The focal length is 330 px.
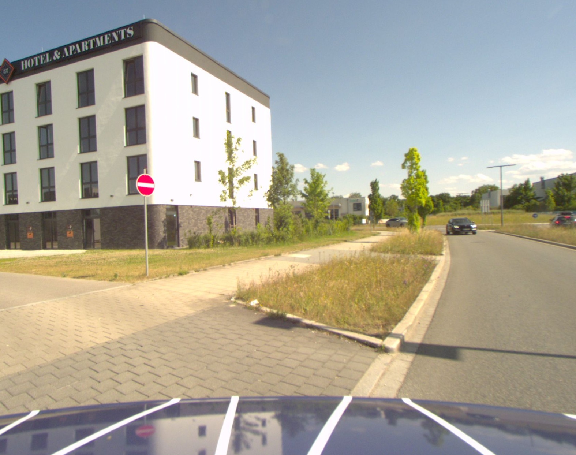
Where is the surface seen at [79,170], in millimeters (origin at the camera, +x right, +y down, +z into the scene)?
(-14722, -4037, 21336)

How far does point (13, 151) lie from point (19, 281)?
59.7 ft

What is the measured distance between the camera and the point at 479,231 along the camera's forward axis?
41652 mm

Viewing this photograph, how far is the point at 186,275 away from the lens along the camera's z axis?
9.11 meters

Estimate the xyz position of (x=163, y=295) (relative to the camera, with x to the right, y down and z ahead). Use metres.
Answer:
(-2.81, 1.50, 7.00)

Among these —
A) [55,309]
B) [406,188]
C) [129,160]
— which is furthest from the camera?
[406,188]

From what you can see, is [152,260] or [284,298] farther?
[152,260]

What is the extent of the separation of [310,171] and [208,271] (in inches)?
924

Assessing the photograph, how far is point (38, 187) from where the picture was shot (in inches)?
874

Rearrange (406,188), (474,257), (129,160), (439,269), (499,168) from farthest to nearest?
1. (499,168)
2. (406,188)
3. (129,160)
4. (474,257)
5. (439,269)

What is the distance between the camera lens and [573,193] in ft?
277

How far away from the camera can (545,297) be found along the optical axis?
7662 millimetres

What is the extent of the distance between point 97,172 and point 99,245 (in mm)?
5105

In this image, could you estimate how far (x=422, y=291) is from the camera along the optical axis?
25.2ft

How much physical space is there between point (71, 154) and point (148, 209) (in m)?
7.61

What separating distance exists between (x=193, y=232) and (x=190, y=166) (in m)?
4.69

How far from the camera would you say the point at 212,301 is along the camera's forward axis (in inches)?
257

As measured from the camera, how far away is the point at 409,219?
2301cm

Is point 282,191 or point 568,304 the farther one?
point 282,191

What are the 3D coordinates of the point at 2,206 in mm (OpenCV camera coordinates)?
(-22772, -1706, 23114)

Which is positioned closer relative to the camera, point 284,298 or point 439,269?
point 284,298

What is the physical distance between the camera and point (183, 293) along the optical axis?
7160mm

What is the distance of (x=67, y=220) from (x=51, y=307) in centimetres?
1958
